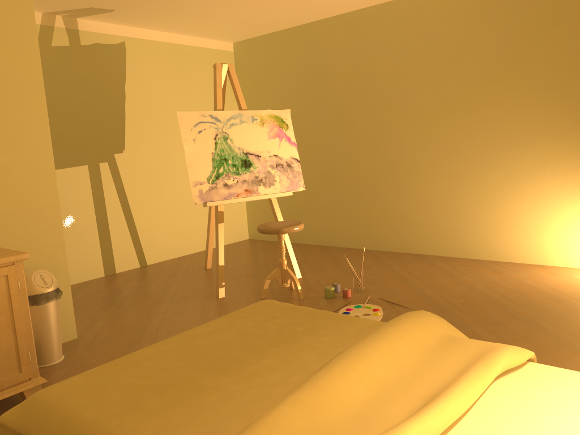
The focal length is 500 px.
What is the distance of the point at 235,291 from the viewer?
13.2 ft

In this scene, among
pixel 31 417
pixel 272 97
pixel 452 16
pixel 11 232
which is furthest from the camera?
pixel 272 97

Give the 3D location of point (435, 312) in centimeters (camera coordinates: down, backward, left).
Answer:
(61, -322, -93)

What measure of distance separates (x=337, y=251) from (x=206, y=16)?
266cm

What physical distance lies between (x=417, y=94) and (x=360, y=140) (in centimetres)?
74

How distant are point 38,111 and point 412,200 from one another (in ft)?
10.8

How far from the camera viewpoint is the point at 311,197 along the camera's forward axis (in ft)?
18.5

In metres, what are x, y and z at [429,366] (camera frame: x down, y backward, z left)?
(0.45, -1.53, -0.42)

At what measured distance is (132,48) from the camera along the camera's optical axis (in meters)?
5.00

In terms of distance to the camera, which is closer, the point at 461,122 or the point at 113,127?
the point at 461,122

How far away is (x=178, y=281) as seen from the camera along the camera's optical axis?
4477 mm

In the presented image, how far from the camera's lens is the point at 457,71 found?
4393mm

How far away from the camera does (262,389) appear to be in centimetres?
145

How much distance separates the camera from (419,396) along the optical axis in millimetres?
1355

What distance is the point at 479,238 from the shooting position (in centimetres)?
449

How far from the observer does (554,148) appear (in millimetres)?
4002

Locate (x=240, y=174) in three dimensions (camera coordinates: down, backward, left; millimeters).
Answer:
(-343, -4028, 397)

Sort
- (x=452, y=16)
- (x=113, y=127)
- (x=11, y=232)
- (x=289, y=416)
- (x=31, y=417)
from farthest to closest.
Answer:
(x=113, y=127)
(x=452, y=16)
(x=11, y=232)
(x=31, y=417)
(x=289, y=416)

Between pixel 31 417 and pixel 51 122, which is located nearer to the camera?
pixel 31 417

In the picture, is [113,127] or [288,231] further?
[113,127]

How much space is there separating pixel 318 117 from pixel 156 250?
7.32ft

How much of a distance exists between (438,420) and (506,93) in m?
3.67

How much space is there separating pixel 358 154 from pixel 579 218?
2.09 meters
